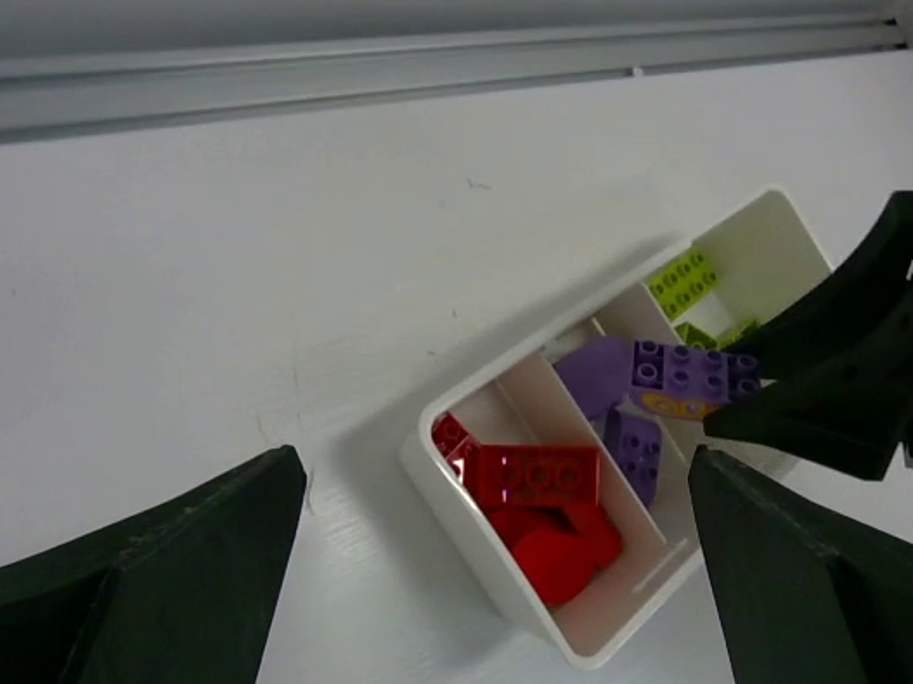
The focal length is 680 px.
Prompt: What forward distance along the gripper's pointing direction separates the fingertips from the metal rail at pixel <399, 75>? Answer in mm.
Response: 359

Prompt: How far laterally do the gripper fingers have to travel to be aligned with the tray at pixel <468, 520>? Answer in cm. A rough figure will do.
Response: left by 2

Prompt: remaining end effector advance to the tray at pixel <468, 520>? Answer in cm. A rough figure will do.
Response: 7

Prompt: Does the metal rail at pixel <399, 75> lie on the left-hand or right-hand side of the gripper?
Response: left

